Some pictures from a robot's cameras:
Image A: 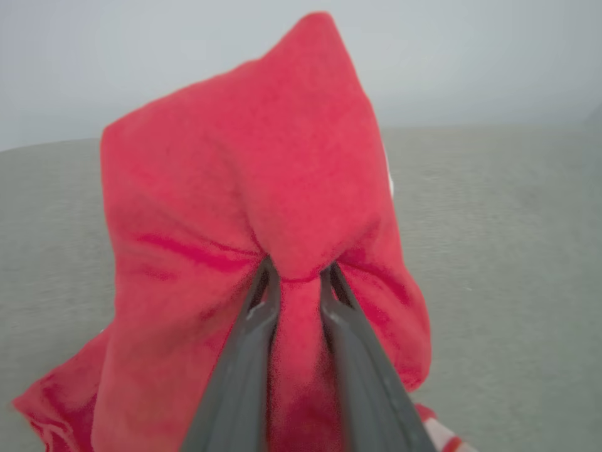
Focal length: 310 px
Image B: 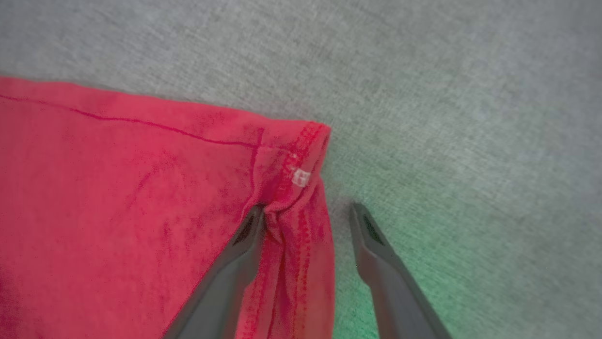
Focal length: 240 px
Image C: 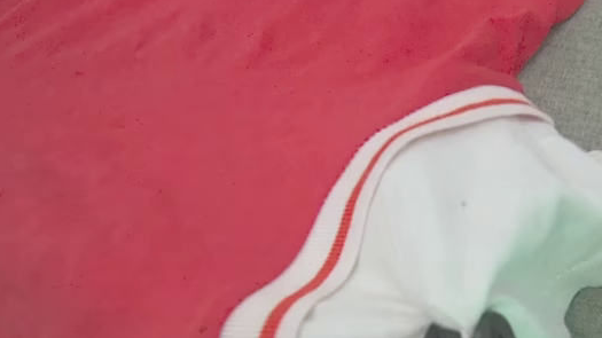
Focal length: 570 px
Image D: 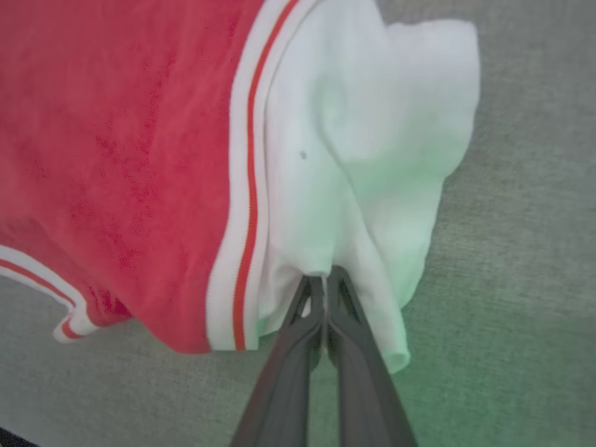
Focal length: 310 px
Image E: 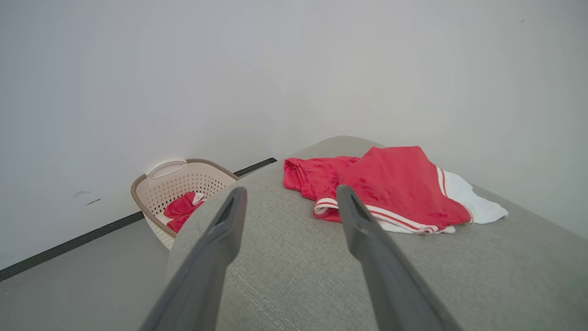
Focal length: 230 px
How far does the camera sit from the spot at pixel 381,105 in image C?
From the lens, the spot at pixel 381,105 in image C is about 20.4 centimetres away.
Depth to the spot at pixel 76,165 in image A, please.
The distance between the lens and the spot at pixel 76,165 in image A is 29.8 centimetres.
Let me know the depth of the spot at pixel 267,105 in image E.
Measured from the camera, the spot at pixel 267,105 in image E is 91.1 centimetres away.
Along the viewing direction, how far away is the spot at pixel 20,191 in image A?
The spot at pixel 20,191 in image A appears at a camera distance of 28.1 centimetres.
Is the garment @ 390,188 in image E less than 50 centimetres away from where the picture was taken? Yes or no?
yes
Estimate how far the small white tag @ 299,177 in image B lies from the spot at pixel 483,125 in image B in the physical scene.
The small white tag @ 299,177 in image B lies at a distance from the spot at pixel 483,125 in image B of about 7.5 centimetres.
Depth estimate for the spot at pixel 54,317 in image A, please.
The spot at pixel 54,317 in image A lies at roughly 22.0 centimetres from the camera.
